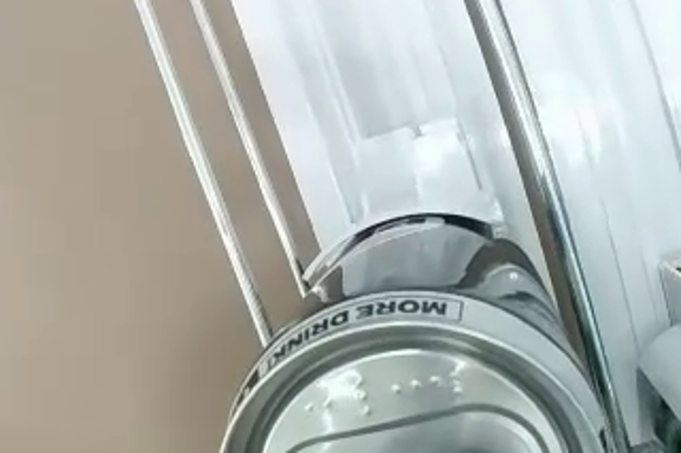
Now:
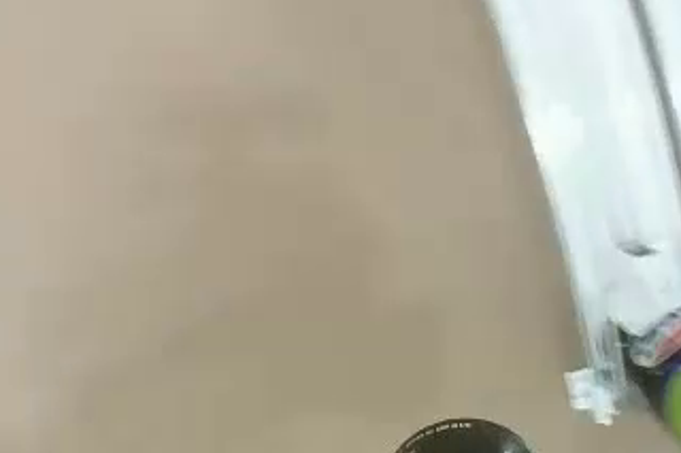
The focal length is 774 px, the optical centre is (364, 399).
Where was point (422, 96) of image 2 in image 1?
[117, 109]
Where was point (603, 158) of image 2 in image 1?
[395, 175]
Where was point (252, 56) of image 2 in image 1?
out of view
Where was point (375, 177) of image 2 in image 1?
[69, 235]
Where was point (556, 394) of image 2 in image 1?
out of view
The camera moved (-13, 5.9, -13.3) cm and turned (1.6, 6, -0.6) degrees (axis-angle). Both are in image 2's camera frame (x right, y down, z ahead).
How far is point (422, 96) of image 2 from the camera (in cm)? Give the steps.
Same point in image 1: (117, 109)
Lens distortion: too large to triangulate
Depth by eye: about 35.4 cm
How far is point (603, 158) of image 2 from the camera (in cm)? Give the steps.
Same point in image 1: (395, 175)
Lens distortion: too large to triangulate
Depth by eye: about 35.3 cm
